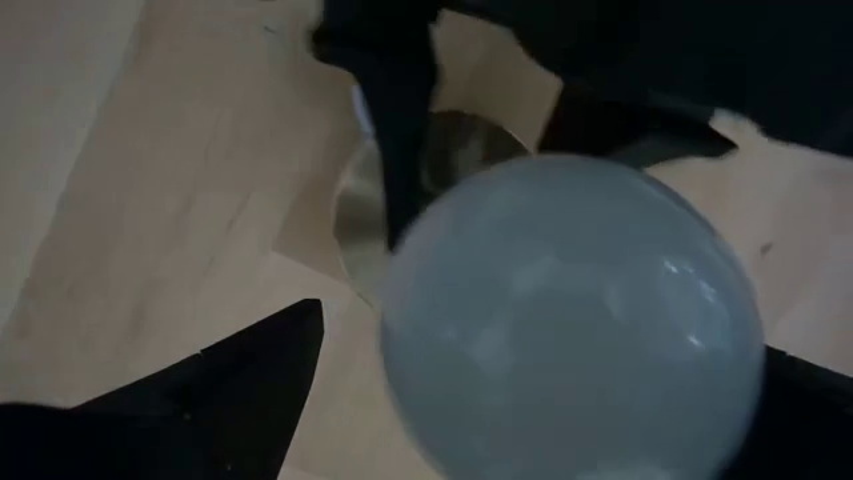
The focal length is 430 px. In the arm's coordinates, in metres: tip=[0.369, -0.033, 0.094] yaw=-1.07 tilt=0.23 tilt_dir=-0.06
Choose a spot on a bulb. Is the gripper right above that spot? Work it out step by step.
Bulb: pixel (573, 320)
Where the gripper would land: (471, 315)
Error right in the picture ≈ 0.004 m
Error up in the picture ≈ 0.016 m
Picture right, in the arm's axes = (cos(yaw), sin(yaw)) = (cos(-1.07), sin(-1.07)) = (0.480, -0.877)
Picture up, in the arm's axes = (-sin(yaw), cos(yaw)) = (0.877, 0.480)
Move = error right × picture right + error up × picture up = 0.004 × (0.480, -0.877) + 0.016 × (0.877, 0.480) = (0.016, 0.004) m
New position = tip + move = (0.369, -0.033) + (0.016, 0.004) = (0.385, -0.029) m
Distance to move = √(0.016² + 0.004²) = 0.016 m
Lined up (within 0.02 m)? 0.016 < 0.02, so yes
